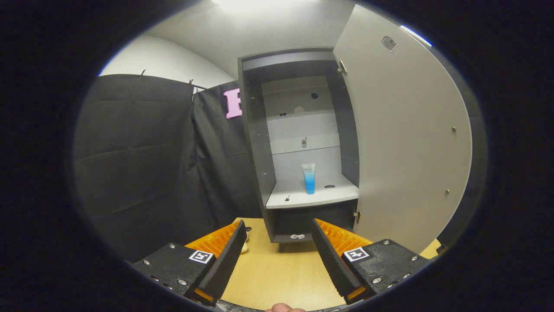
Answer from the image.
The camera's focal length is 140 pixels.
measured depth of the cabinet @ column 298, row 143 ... 68 centimetres
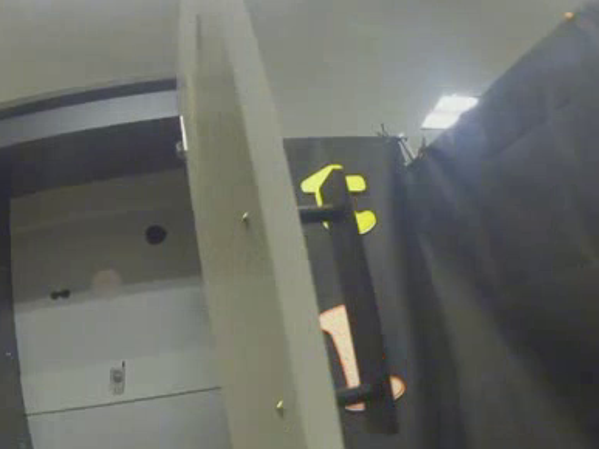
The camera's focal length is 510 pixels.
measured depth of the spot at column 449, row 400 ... 121 centimetres
